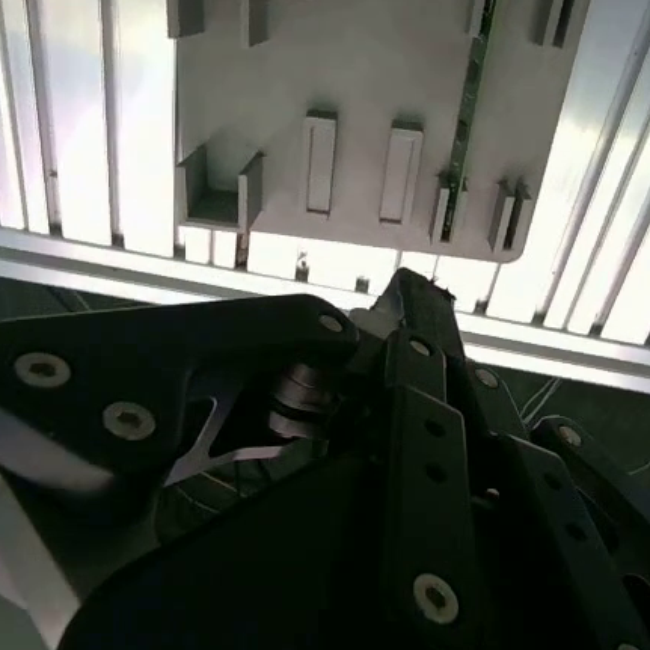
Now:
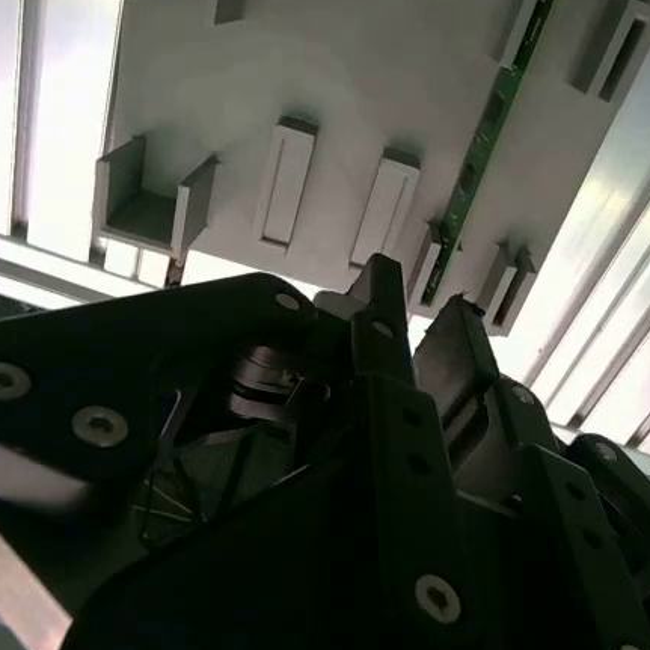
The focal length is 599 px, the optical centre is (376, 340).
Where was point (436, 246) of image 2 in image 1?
[445, 191]
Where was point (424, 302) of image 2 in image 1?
[444, 239]
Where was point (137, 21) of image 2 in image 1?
[190, 57]
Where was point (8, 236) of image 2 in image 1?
[110, 246]
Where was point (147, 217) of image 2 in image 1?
[216, 207]
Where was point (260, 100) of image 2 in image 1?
[289, 100]
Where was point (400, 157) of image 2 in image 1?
[406, 125]
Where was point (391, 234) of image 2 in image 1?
[408, 189]
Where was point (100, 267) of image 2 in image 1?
[182, 259]
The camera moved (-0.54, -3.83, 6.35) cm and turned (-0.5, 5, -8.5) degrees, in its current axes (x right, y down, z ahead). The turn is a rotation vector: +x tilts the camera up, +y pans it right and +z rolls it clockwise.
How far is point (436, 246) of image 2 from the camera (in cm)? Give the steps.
Match in image 1: (445, 191)
Lens distortion: small
Without the rotation = (445, 191) rotated by (0.5, -5, 8.5) degrees = (414, 195)
Parallax in y = 195 − 246 = -51 px
Pixels from centre = 195 − 340 = -145 px
Depth = (focal length × move down − pixels from centre × move ahead) / parallax = (599 × (-3.83) − (-145) × 6.35) / (-51) = (-2294.17 − (-920.75)) / (-51) = -1373.42 / (-51) = 26.9 cm
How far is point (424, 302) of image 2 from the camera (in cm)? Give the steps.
Match in image 1: (444, 239)
Lens distortion: small
Without the rotation = (444, 239) rotated by (0.5, -5, 8.5) degrees = (406, 242)
Parallax in y = 242 − 302 = -60 px
Pixels from centre = 242 − 340 = -98 px
Depth = (focal length × move down − pixels from centre × move ahead) / parallax = (599 × (-3.83) − (-98) × 6.35) / (-60) = (-2294.17 − (-622.3)) / (-60) = -1671.87 / (-60) = 27.9 cm
